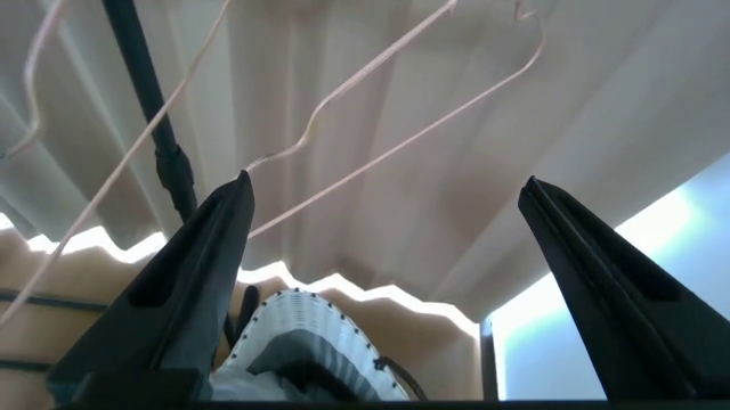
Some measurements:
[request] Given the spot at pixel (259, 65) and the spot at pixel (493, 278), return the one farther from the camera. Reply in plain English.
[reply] Measured from the camera, the farther of the spot at pixel (259, 65) and the spot at pixel (493, 278) is the spot at pixel (493, 278).
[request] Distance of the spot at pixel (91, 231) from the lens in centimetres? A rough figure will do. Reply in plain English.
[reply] The spot at pixel (91, 231) has a depth from the camera of 102 centimeters.
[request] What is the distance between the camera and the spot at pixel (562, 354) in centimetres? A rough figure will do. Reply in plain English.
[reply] The photo places the spot at pixel (562, 354) at a depth of 84 centimeters.
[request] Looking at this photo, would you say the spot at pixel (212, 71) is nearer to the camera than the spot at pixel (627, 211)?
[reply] yes
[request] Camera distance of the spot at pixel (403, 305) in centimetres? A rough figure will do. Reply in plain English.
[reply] From where the picture was taken, the spot at pixel (403, 305) is about 122 centimeters away.
